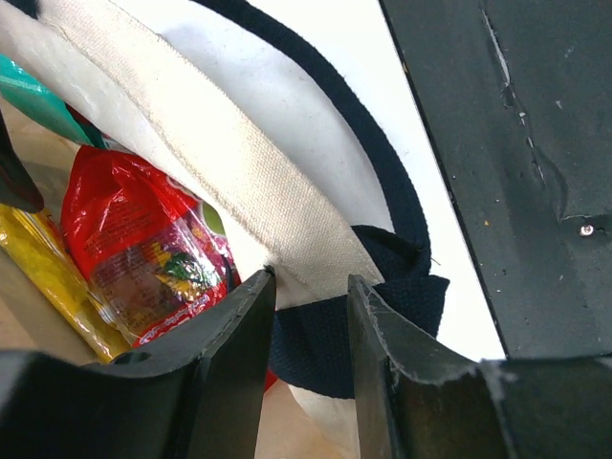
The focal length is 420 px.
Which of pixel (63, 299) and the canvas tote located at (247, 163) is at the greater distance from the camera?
It's pixel (63, 299).
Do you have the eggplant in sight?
no
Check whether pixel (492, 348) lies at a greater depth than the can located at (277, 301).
I can't tell, because I don't see any can.
